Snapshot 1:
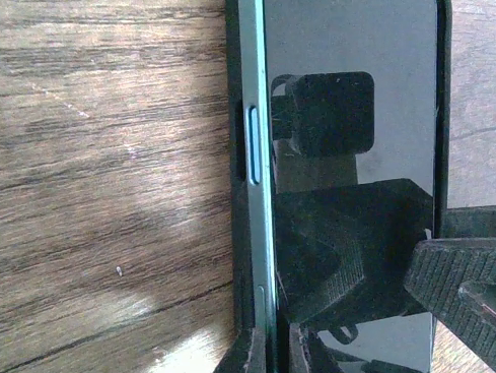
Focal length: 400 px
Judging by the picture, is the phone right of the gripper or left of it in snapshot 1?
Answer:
Right
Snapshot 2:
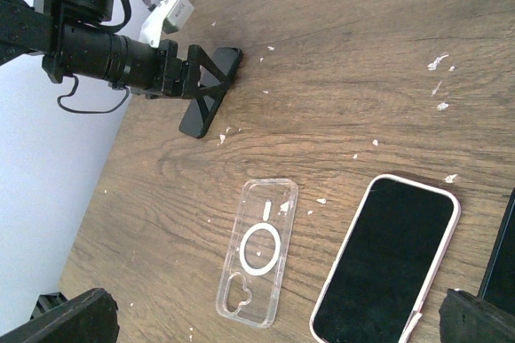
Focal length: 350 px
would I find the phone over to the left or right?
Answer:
Right
